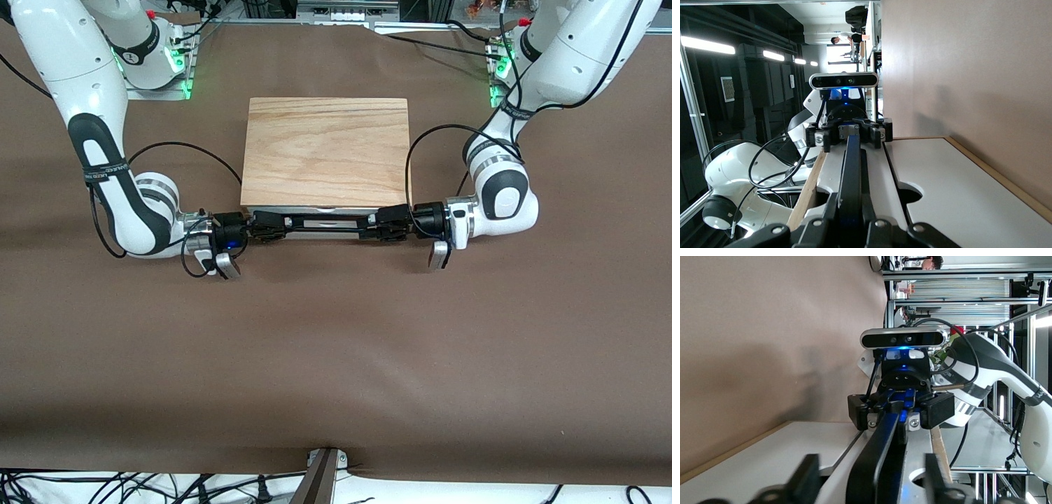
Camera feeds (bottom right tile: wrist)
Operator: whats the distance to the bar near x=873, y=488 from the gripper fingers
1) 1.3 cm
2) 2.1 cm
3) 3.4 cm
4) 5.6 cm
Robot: 3
